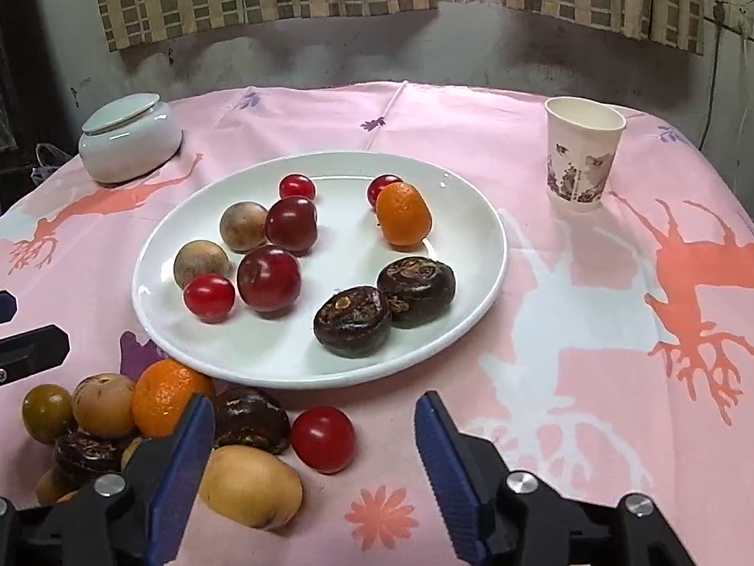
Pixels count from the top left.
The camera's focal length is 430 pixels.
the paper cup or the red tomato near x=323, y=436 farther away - the paper cup
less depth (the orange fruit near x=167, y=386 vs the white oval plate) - the orange fruit
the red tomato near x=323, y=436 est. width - 1 inch
